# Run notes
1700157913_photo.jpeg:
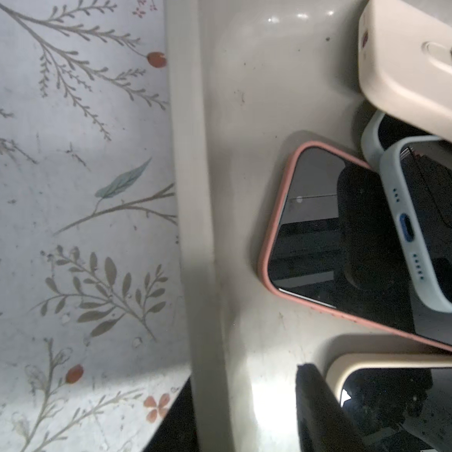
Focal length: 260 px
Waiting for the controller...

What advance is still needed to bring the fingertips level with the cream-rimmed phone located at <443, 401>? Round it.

2cm.

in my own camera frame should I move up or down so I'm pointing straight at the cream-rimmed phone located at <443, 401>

Down.

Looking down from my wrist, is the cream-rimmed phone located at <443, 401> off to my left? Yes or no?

No.

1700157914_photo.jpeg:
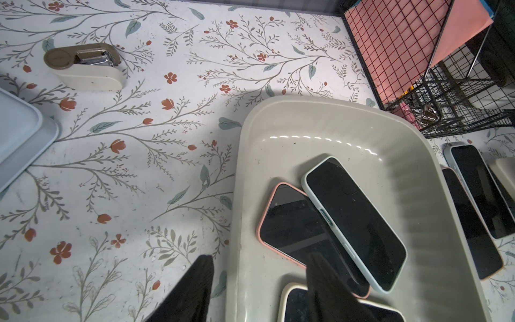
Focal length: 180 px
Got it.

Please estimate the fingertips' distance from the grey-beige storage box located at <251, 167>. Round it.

14cm.

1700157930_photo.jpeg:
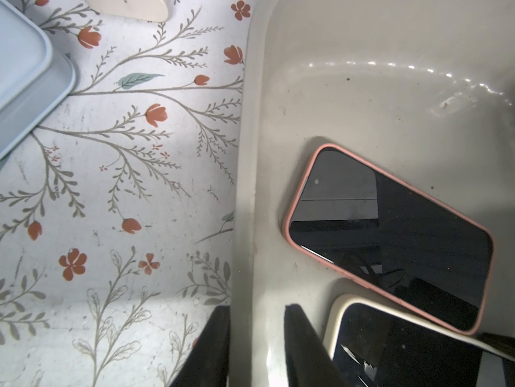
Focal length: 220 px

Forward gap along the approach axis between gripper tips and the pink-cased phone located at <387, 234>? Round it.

5cm.

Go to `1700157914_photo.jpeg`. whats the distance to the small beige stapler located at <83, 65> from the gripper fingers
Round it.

27cm.

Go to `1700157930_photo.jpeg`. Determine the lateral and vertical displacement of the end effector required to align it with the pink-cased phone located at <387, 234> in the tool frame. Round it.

Right by 9cm and up by 0cm.

